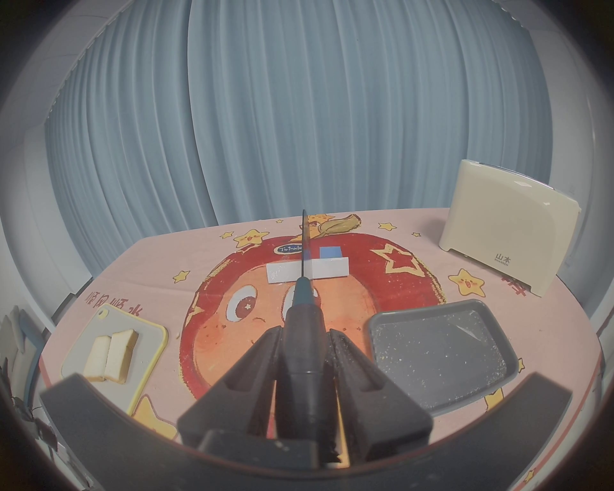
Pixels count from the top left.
[INFO] nearest to cam (pixel [258, 224]|the white strip at [330, 267]): white strip at [330, 267]
[INFO] deeper of pixel [366, 113] and pixel [217, 190]: pixel [217, 190]
[INFO] pixel [315, 179] depth from viewpoint (inches): 33.4
[INFO] front-most of pixel [257, 201], pixel [331, 276]: pixel [331, 276]
